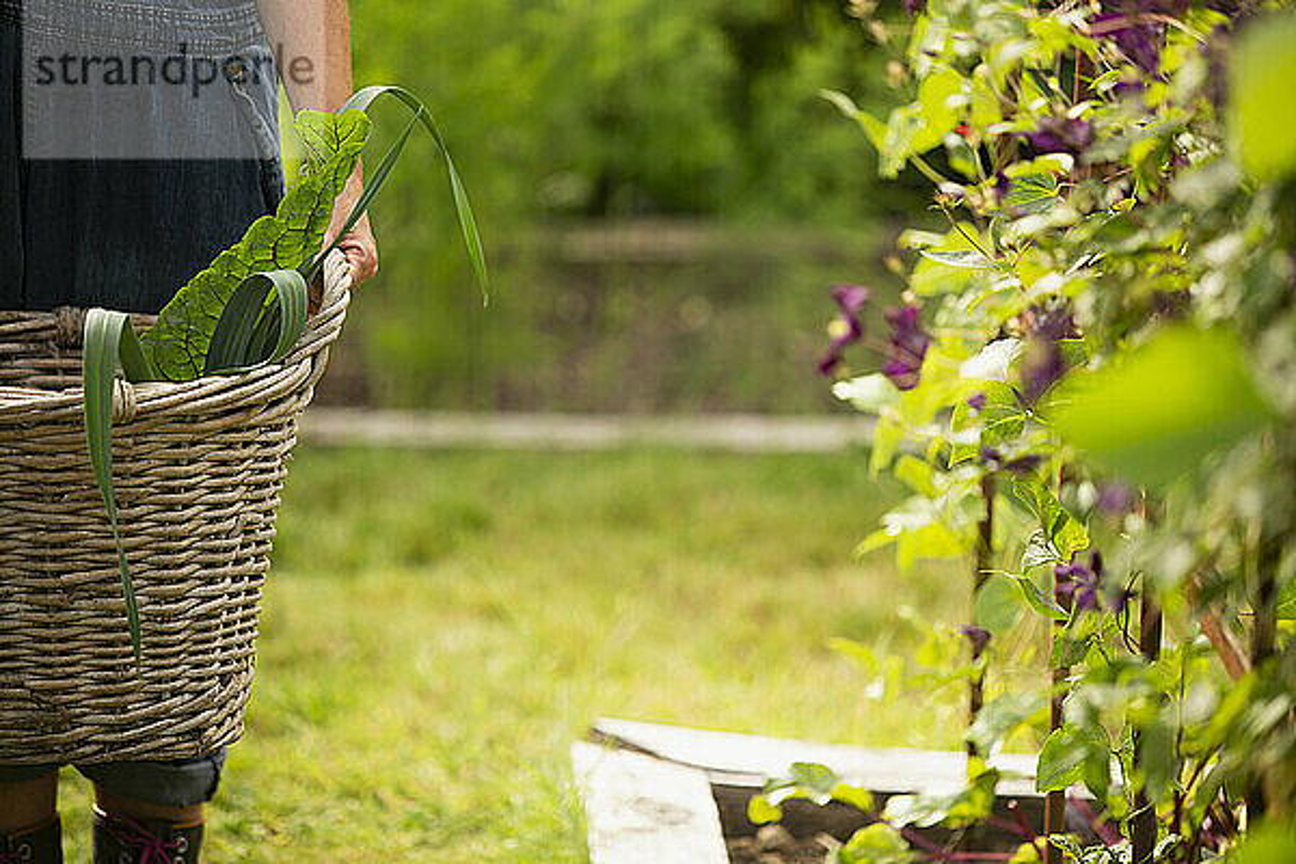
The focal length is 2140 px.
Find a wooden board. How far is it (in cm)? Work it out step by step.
Pixel: (780, 754)
Endpoints: (590, 733), (1031, 780)
Size in the image = √((1031 − 590)² + (780 − 733)²) = 443 px
Physical size ≈ 46.0 cm
Depth = focal length × physical size ÷ size in the image = 2140 × 46.0 ÷ 443 = 222.2 cm
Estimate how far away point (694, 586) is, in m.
3.23
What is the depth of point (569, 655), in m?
2.91
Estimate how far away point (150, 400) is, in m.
1.60
